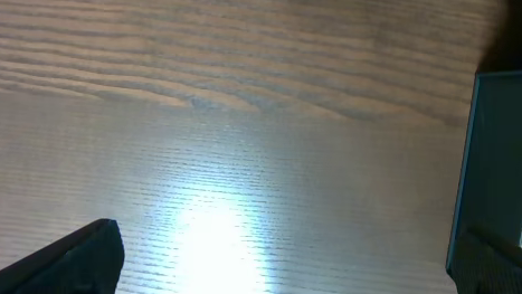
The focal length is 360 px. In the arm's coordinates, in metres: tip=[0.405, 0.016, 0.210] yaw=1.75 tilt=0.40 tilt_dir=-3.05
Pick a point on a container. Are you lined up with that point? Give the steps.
Container: pixel (494, 168)
Going straight down, the gripper lands at: (274, 138)
Offset right in the image: about 0.168 m
Offset up in the image: about -0.016 m
Image right, in the arm's axes = (cos(yaw), sin(yaw)) = (cos(1.75), sin(1.75)) = (-0.178, 0.984)
Image up, in the arm's axes = (-sin(yaw), cos(yaw)) = (-0.984, -0.178)
Move = offset right * image right + offset up * image up = 0.168 * (-0.178, 0.984) + (-0.016) * (-0.984, -0.178) = (-0.014, 0.168) m
Goal = tip + move = (0.405, 0.016) + (-0.014, 0.168) = (0.391, 0.184) m
Length of the move = sqrt((-0.014)^2 + 0.168^2) = 0.169 m
Lined up (within 0.02 m)? 0.169 >= 0.02, so no
